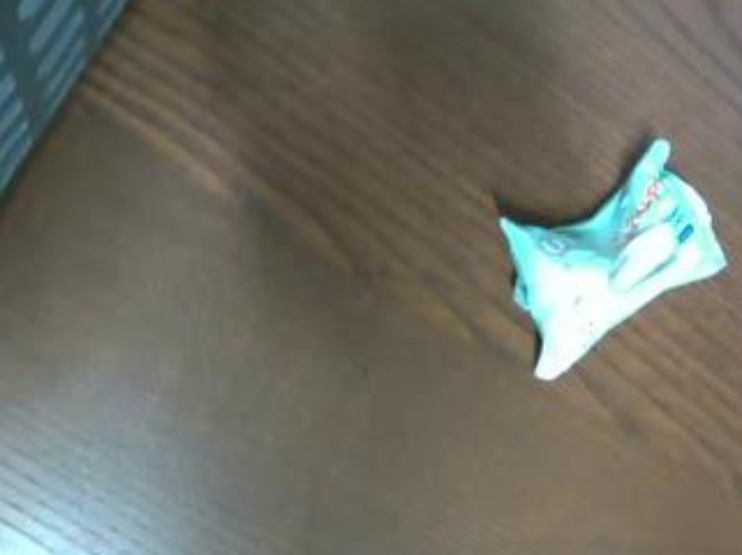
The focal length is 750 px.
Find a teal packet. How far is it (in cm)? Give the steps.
Location: (602, 264)
Opposite edges: (517, 303), (705, 208)
Span in the image = sqrt((705 - 517)**2 + (303 - 208)**2) = 211 px
Real span ~ 10.5 cm
Depth = focal length * real span / span in the image = 750 * 10.5 / 211 = 37.3 cm
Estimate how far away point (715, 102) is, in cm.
41.4
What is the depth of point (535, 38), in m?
0.39
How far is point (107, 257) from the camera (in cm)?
33.9
